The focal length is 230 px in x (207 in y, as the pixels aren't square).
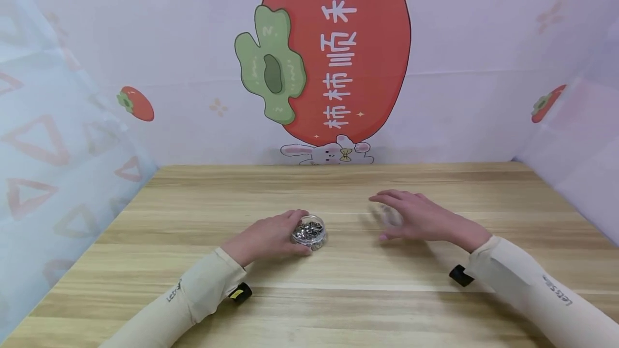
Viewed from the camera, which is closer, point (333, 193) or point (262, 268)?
point (262, 268)

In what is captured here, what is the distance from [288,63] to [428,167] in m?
0.444

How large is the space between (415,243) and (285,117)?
398 millimetres

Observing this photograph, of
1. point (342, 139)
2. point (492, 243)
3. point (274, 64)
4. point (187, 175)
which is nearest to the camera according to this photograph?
point (492, 243)

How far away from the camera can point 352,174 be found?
0.604 meters

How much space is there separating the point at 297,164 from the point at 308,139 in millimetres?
108

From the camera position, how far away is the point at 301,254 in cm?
41.1

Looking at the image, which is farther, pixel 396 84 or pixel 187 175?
pixel 187 175

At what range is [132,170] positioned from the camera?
606 mm

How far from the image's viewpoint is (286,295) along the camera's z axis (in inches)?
14.65

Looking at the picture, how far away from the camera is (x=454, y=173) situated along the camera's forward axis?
57.7 centimetres

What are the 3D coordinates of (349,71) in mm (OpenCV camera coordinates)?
(69, -225, 451)

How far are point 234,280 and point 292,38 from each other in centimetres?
45.3

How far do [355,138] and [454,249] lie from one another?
327 millimetres

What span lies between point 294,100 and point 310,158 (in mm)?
179

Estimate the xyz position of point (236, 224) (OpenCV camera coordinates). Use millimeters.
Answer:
(-168, 119, 483)

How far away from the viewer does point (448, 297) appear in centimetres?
35.8

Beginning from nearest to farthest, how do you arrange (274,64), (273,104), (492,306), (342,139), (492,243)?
(492,243) → (492,306) → (274,64) → (273,104) → (342,139)

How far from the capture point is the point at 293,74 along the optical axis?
45.2cm

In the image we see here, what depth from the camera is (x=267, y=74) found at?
0.463m

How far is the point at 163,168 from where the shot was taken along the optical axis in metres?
0.625

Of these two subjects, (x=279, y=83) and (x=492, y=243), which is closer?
(x=492, y=243)

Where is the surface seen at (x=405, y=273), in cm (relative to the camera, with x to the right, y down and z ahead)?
(15.7, 19.2, 39.4)
